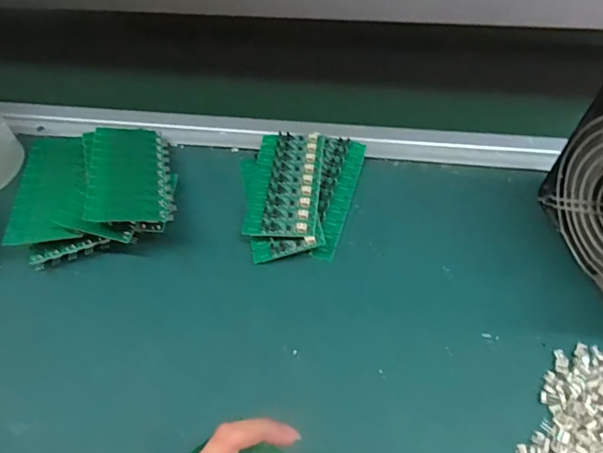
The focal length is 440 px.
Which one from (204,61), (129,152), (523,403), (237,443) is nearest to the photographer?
(237,443)

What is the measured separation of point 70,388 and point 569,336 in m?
0.453

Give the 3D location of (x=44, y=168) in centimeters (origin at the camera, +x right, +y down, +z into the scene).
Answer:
(-24.5, -5.5, 42.2)

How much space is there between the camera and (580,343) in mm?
331

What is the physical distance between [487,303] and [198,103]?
761mm

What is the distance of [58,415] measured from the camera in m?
0.440

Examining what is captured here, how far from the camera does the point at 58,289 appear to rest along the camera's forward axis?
0.391 meters

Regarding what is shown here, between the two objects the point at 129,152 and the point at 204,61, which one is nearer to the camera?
the point at 129,152

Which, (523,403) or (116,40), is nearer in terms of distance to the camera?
(523,403)

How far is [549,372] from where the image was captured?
31.7 centimetres

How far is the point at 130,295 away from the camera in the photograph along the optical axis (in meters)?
0.427

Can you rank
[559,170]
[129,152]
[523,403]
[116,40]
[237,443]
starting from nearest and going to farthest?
[237,443] < [523,403] < [559,170] < [129,152] < [116,40]

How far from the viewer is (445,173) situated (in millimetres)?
436

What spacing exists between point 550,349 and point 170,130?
0.401 meters

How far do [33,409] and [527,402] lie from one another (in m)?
0.440

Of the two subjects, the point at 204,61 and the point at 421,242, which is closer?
the point at 421,242

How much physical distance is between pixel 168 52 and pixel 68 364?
1.934 feet

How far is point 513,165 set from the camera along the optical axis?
0.431 meters

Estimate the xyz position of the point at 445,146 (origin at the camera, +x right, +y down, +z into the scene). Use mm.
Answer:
(144, -80, 443)

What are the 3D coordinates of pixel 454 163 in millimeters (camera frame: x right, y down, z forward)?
(153, -63, 443)

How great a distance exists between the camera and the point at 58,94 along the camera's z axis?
0.695 metres

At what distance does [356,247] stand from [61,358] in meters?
0.306

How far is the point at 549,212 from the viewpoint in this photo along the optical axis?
15.68 inches
